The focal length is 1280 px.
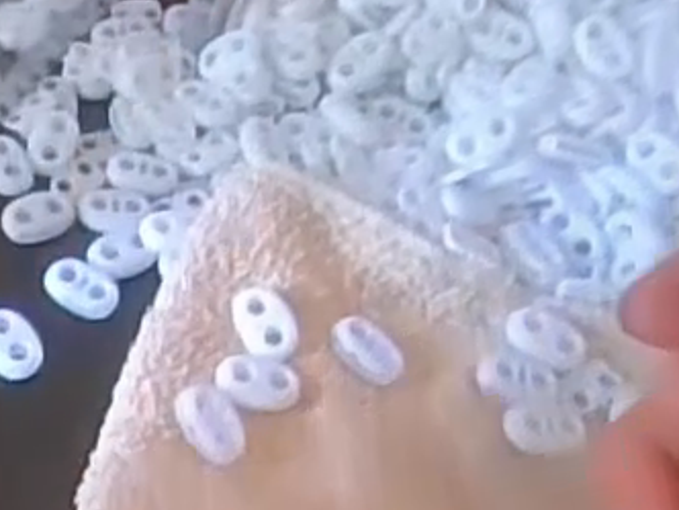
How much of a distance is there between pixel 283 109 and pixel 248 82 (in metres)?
0.016

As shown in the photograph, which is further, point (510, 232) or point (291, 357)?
point (510, 232)

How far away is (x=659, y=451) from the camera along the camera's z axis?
28.5 cm

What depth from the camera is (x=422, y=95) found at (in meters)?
0.426

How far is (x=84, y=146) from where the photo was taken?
0.403 meters

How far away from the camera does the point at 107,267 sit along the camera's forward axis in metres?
0.371

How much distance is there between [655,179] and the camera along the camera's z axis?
0.401m

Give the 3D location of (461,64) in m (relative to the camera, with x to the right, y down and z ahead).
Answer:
(0.037, -0.061, 0.426)

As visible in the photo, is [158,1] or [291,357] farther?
[158,1]

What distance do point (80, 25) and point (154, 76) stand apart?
4.3cm

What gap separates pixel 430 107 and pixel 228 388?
0.449 feet

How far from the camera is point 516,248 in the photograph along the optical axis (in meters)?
0.388

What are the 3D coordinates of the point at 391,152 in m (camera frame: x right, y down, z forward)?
(0.015, -0.032, 0.413)

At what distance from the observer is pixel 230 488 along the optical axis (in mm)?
322

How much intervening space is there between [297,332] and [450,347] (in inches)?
1.80

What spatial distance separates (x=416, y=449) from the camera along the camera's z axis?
0.351m

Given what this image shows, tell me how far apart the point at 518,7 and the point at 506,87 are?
0.121 ft

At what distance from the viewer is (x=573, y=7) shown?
435 millimetres

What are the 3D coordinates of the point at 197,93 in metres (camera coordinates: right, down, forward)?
(-0.046, -0.052, 0.414)

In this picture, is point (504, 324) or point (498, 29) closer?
point (504, 324)

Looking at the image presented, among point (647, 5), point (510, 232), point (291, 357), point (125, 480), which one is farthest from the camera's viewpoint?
point (647, 5)

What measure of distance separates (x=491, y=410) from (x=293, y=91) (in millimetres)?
125

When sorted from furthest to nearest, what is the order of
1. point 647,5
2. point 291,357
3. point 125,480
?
point 647,5
point 291,357
point 125,480
